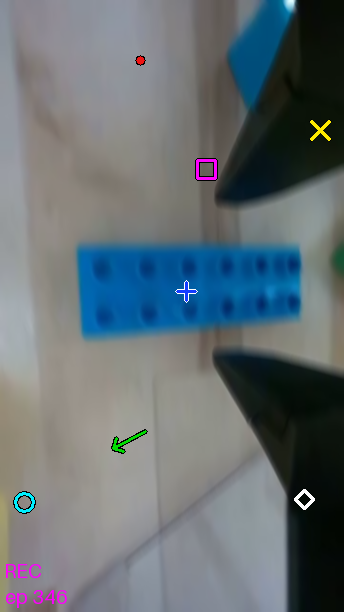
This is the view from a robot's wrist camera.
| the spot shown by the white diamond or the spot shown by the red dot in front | The spot shown by the white diamond |
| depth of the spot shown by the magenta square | 13.3 cm |
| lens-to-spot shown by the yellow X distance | 6.9 cm |
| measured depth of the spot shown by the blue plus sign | 11.9 cm |
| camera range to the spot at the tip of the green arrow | 12.7 cm |
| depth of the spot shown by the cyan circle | 11.6 cm |
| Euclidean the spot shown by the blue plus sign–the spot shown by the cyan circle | 10.0 cm |
